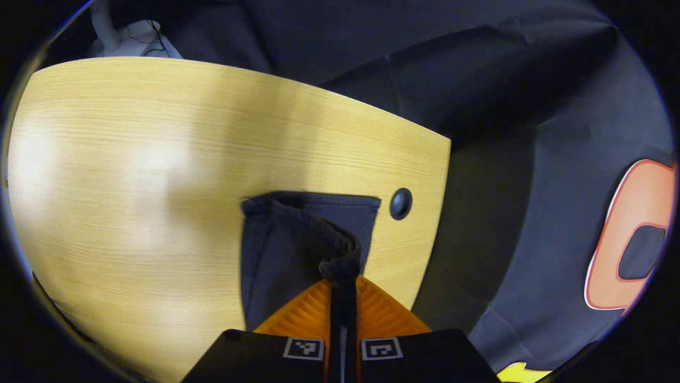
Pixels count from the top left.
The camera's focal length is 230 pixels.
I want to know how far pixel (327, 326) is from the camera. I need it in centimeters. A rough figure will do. 8 centimeters
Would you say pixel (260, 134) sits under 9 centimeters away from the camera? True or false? false
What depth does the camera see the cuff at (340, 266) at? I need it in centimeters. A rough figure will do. 13 centimeters
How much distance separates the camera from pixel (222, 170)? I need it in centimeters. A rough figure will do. 20 centimeters
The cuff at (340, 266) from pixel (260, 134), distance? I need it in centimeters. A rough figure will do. 16 centimeters
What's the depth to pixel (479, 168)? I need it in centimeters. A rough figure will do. 35 centimeters
